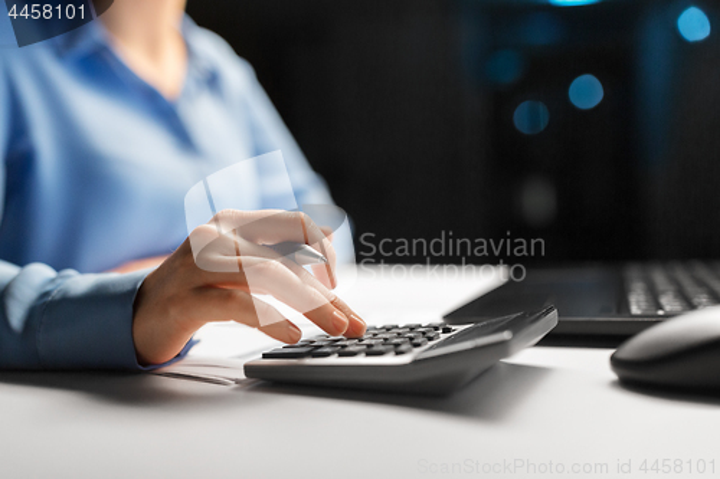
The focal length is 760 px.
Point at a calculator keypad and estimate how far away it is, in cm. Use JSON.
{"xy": [366, 343], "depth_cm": 43.7}
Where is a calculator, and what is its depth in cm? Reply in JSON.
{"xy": [403, 356], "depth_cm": 40.3}
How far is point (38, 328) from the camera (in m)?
0.487
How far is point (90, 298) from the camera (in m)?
0.486
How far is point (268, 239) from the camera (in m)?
0.473
